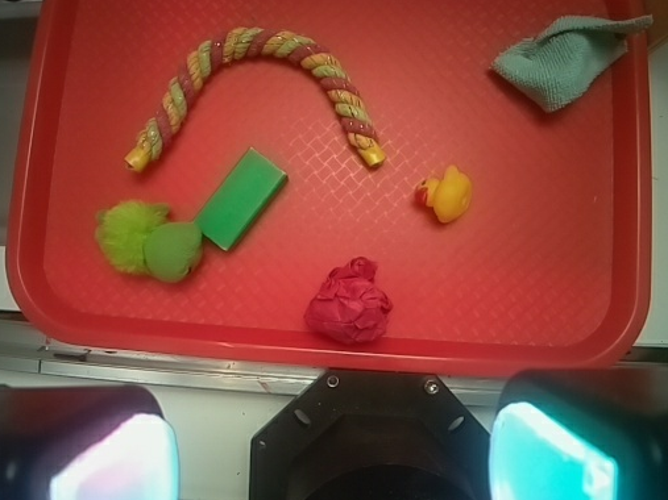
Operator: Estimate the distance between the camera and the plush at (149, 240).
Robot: Depth: 10.1 inches.
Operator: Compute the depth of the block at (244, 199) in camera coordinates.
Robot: I'd estimate 10.6 inches.
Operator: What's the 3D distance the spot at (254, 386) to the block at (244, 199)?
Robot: Just about 4.7 inches.
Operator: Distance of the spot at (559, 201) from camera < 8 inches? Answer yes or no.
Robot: no
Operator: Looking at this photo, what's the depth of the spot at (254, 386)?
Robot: It's roughly 10.9 inches from the lens.
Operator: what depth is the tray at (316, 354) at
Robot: 10.5 inches.
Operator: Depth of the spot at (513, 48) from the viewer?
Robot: Close to 11.4 inches.
